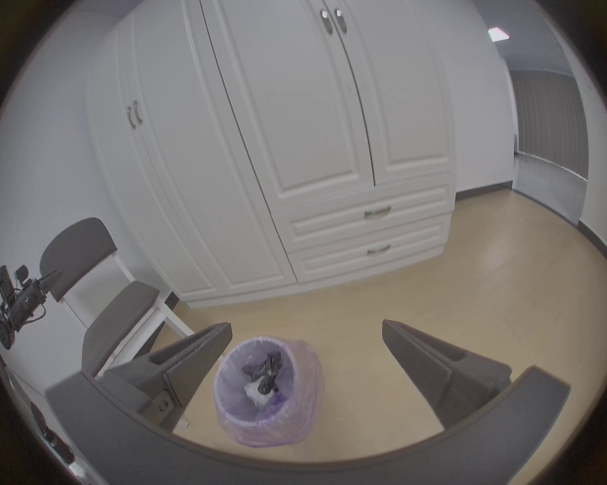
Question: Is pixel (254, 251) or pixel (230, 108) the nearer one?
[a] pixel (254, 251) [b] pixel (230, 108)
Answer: b

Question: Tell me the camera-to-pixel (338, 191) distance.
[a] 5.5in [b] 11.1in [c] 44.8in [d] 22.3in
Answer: d

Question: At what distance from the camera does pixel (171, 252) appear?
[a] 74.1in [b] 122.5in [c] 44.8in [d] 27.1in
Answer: d

